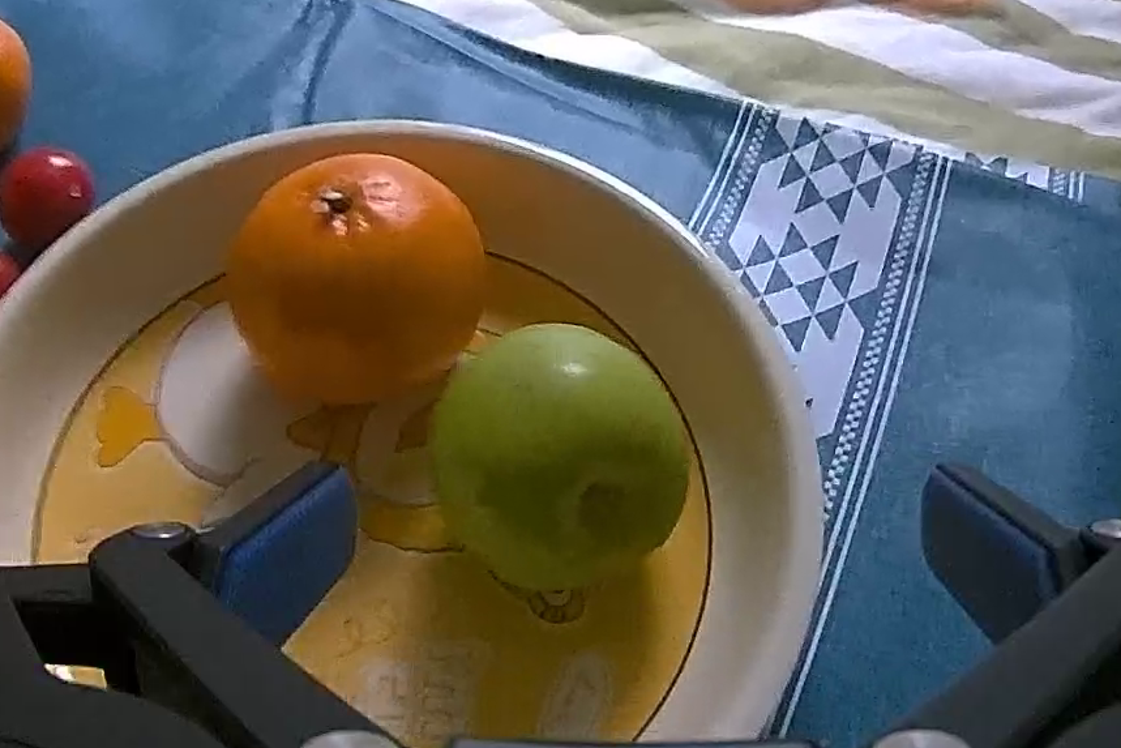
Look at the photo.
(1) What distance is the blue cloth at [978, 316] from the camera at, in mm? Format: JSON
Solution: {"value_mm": 262}
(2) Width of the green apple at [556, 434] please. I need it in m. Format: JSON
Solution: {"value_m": 0.051}
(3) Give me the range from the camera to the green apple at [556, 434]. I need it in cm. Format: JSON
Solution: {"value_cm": 17.9}
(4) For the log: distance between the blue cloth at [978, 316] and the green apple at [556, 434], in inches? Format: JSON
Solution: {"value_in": 5.5}
